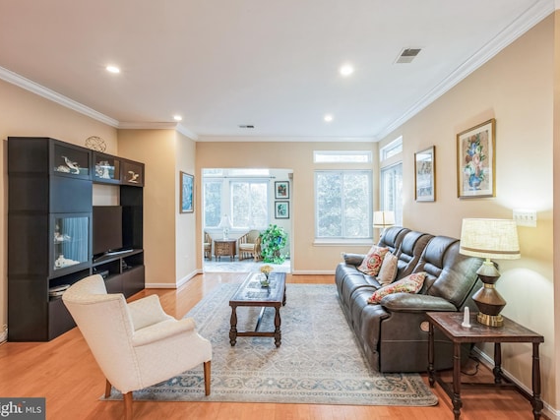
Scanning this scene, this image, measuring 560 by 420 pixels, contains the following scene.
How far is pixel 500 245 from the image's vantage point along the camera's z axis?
195 cm

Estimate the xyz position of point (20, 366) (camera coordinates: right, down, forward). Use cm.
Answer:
(-237, 143, 268)

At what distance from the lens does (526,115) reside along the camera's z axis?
208 cm

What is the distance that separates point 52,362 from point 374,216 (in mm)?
4626

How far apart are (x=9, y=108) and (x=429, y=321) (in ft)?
15.4

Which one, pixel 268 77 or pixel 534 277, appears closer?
pixel 534 277

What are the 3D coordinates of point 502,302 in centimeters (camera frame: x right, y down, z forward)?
(159, 66, 193)

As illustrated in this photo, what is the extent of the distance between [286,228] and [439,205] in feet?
17.9

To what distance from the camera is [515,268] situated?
7.20 ft

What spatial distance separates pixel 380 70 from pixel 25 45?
333 cm

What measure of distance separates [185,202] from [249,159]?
5.10 feet

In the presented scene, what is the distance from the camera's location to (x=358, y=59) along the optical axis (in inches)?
107

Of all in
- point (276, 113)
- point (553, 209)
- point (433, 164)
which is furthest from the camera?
point (276, 113)

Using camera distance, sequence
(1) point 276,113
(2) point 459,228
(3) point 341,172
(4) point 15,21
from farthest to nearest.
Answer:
(3) point 341,172 → (1) point 276,113 → (2) point 459,228 → (4) point 15,21

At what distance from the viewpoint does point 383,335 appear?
2348 millimetres

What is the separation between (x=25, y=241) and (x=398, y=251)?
4456 millimetres

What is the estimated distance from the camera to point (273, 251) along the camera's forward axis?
788 centimetres

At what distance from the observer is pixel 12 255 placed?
3.13 metres

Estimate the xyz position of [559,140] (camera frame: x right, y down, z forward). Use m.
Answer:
(1.93, -0.48, 1.85)

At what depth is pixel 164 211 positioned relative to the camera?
5061 millimetres

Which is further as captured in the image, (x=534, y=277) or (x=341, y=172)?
(x=341, y=172)

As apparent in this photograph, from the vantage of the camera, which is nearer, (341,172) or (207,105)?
(207,105)

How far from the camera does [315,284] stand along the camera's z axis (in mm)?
5167
